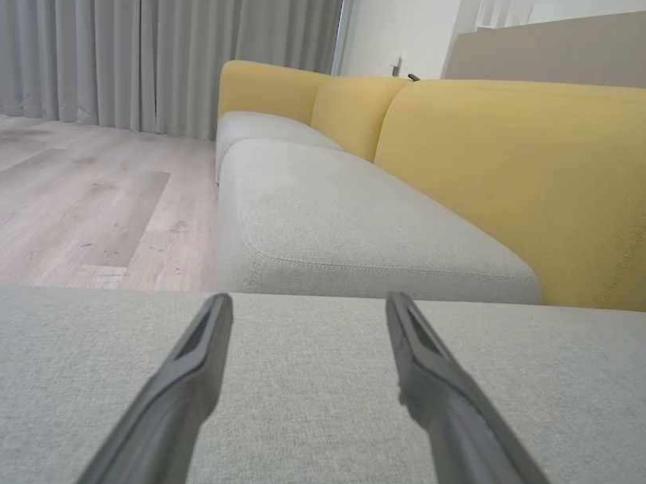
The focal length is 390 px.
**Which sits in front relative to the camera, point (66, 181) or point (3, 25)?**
point (66, 181)

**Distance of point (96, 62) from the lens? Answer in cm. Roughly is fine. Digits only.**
304

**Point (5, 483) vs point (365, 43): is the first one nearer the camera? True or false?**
True

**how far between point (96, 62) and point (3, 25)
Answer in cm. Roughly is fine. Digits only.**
67

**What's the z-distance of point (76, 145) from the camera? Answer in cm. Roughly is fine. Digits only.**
242

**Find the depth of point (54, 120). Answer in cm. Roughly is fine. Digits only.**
309

